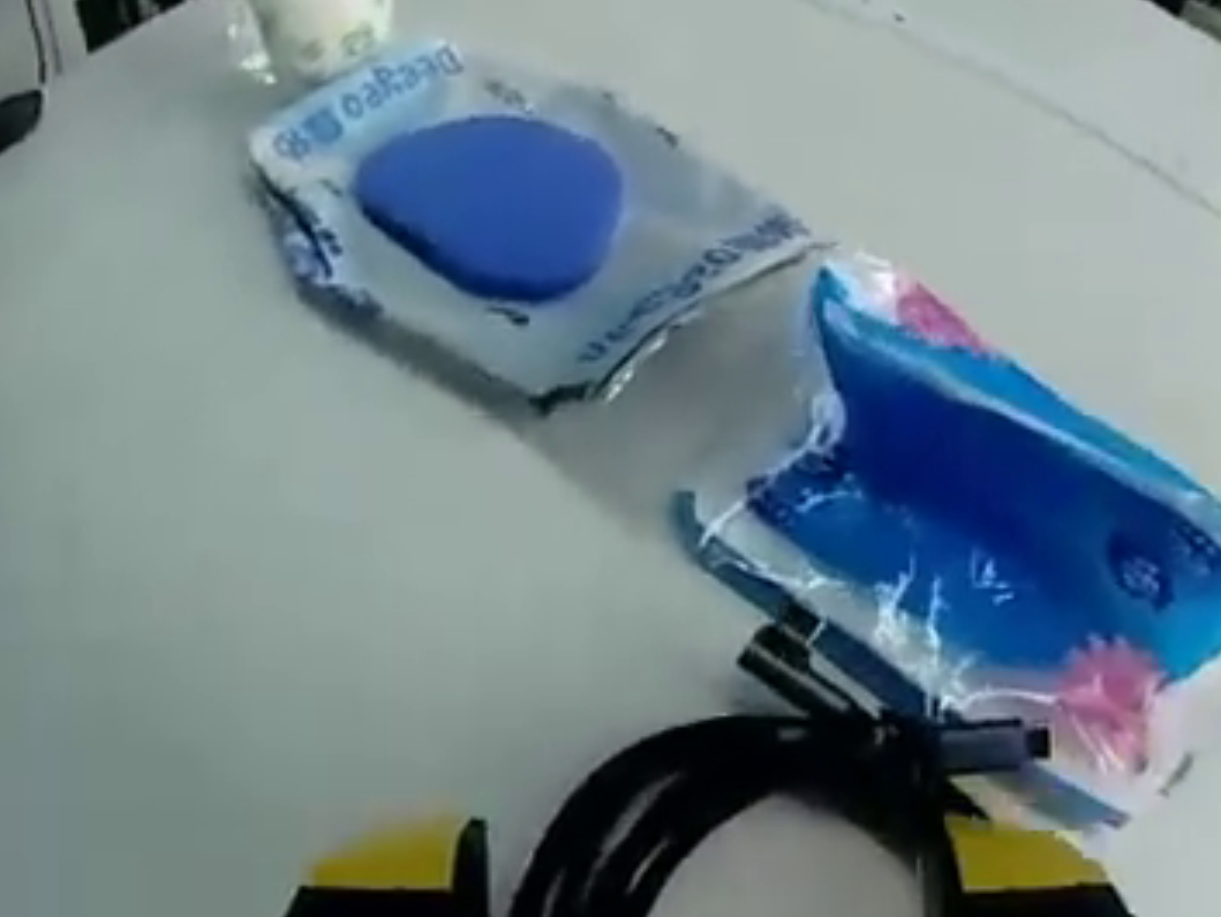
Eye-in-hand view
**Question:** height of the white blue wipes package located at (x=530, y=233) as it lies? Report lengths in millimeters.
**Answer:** 22 millimeters

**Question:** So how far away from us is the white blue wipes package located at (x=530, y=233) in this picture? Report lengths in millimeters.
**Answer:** 208 millimeters

